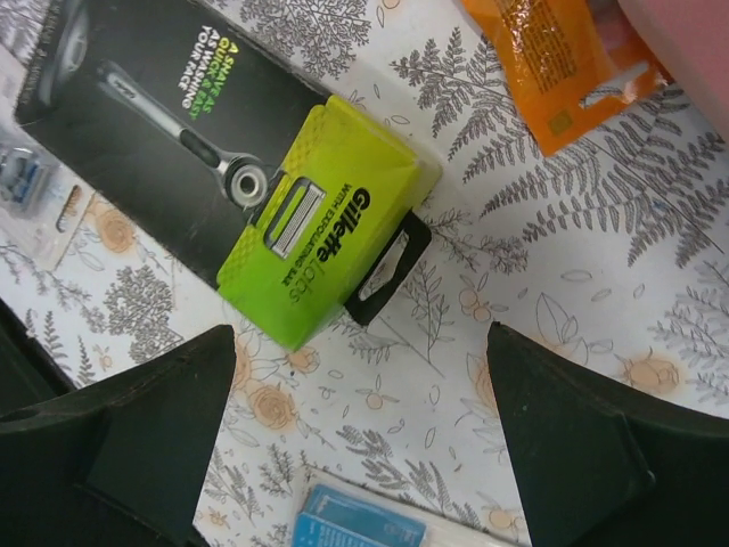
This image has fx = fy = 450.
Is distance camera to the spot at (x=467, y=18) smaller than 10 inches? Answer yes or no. Yes.
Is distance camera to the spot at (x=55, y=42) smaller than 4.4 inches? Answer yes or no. No.
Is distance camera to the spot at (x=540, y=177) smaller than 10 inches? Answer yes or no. Yes.
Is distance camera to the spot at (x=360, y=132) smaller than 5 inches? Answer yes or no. No.
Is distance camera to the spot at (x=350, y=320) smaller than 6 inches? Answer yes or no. No.
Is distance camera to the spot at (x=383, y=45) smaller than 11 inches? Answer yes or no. Yes.
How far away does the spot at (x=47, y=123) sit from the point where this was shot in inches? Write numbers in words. Eight inches.
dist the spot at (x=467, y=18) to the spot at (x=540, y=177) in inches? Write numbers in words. Three inches.
